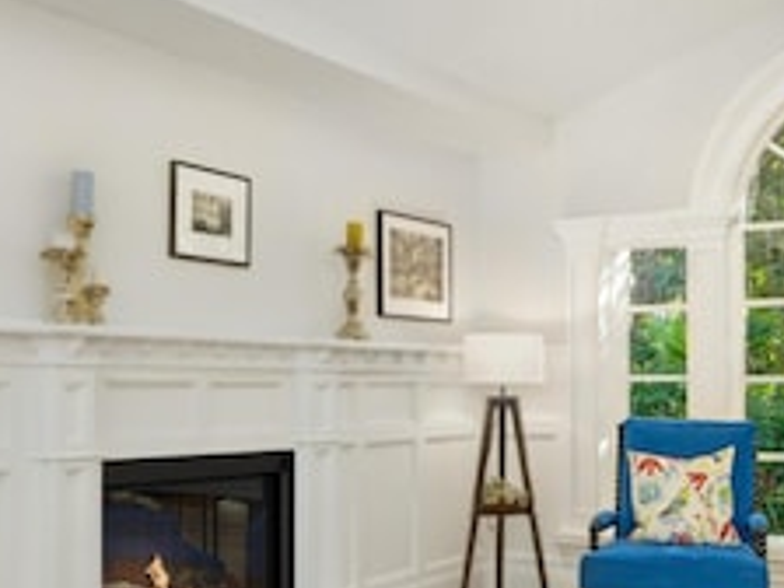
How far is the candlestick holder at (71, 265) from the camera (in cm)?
356.1
